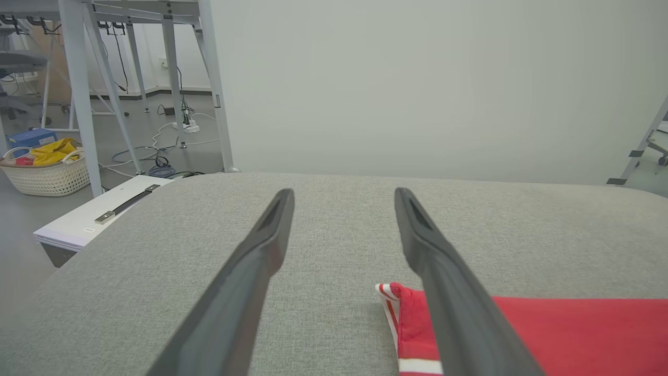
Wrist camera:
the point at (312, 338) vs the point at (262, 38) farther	point at (262, 38)
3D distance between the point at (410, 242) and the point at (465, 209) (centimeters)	35.8
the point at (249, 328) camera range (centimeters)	6.5
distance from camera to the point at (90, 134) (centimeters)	87.3
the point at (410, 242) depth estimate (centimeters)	8.4
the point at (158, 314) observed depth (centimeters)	23.3
